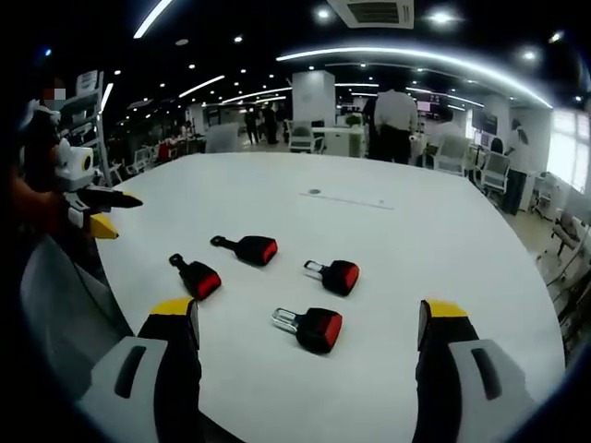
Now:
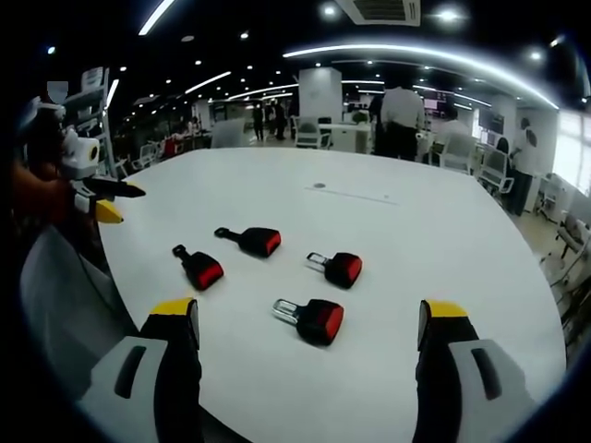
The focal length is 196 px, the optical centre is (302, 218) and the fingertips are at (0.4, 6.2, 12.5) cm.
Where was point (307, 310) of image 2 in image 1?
[306, 318]
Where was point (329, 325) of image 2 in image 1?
[328, 333]
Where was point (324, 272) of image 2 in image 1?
[322, 280]
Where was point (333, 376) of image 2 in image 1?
[333, 382]
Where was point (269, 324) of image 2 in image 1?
[268, 332]
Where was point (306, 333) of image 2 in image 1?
[305, 341]
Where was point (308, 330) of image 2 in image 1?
[307, 338]
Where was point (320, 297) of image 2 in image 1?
[319, 305]
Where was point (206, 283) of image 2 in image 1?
[204, 293]
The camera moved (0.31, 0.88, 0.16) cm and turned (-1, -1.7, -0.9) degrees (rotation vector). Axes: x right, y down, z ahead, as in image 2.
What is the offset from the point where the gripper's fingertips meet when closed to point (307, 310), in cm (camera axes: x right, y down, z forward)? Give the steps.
Same point in image 1: (306, 318)
Lens distortion: small
Without the rotation = (306, 318) rotated by (1, 1.7, 0.9) degrees = (310, 314)
Parallax in y = 314 - 310 = 4 px, too small to triangulate
Estimated depth: about 22.3 cm
Right of the camera: about 0.7 cm
Down from the camera: about 11.3 cm
From the fingertips = (right, down, depth) - fingertips = (0.7, 11.3, 22.3) - (0.4, 6.2, 12.5) = (0.3, 5.1, 9.8) cm
Would the fingertips close on that exact spot? no
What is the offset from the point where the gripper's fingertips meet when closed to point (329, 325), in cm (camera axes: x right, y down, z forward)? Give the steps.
Same point in image 1: (328, 333)
Lens distortion: too large to triangulate
Estimated depth: about 20.0 cm
Right of the camera: about 3.1 cm
Down from the camera: about 12.3 cm
From the fingertips = (right, down, depth) - fingertips = (3.1, 12.3, 20.0) - (0.4, 6.2, 12.5) = (2.7, 6.1, 7.5) cm
Would the fingertips close on that exact spot? no
